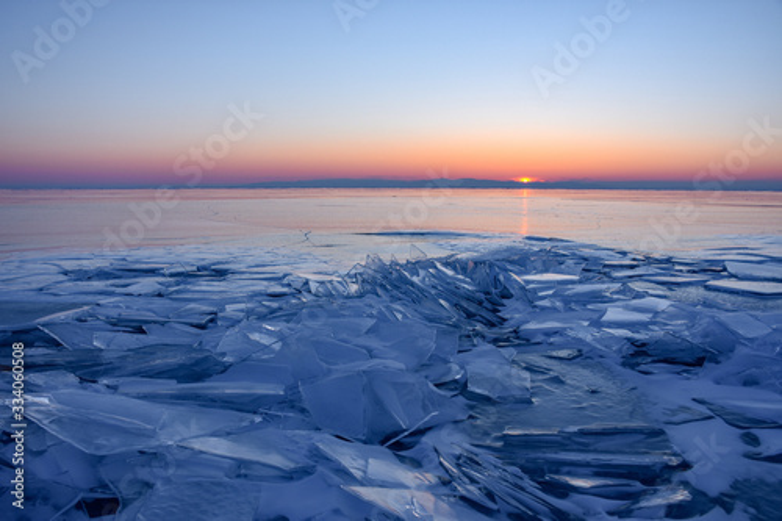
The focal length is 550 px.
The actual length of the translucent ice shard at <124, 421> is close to 0.72 meters.
